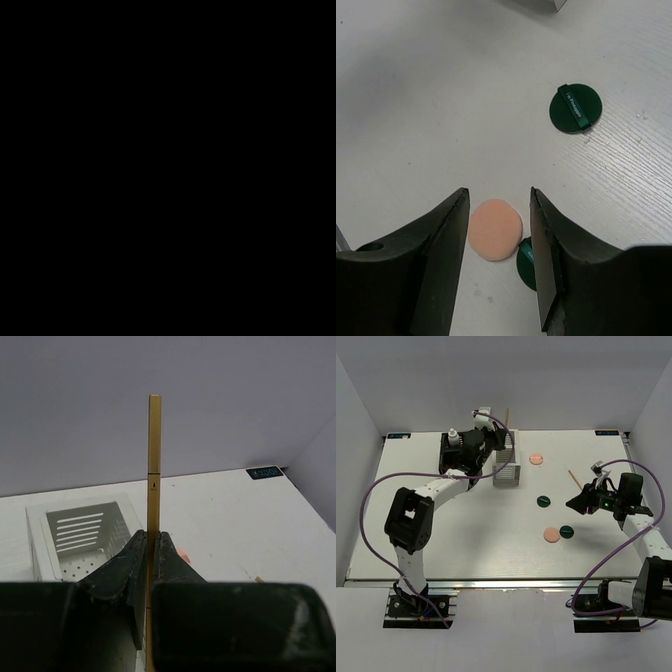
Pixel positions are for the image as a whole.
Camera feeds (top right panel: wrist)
The peach disc @ column 494, row 229: nearer than 9 cm to the end effector's fingertips? Return JSON.

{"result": false}

In this image, how far are the gripper's fingertips from the dark-green disc @ column 527, row 261? Report lengths in centimetres. Return JSON.

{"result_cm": 14.3}

